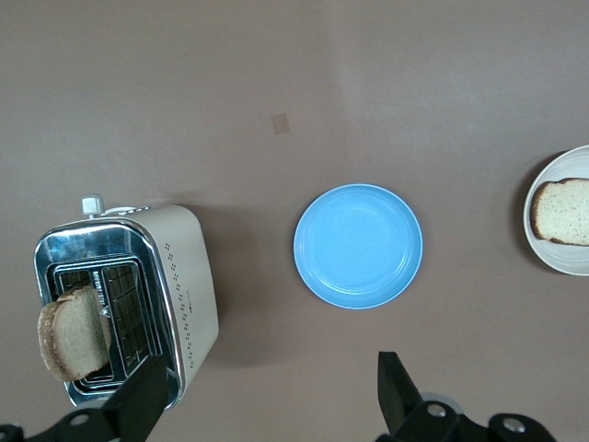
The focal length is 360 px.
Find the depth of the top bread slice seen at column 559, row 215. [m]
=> ~0.543 m
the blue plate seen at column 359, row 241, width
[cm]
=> ~20.0 cm
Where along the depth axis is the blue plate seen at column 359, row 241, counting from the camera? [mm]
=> ~567 mm
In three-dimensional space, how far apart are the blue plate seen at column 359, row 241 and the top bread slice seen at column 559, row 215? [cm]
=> ~30.7 cm
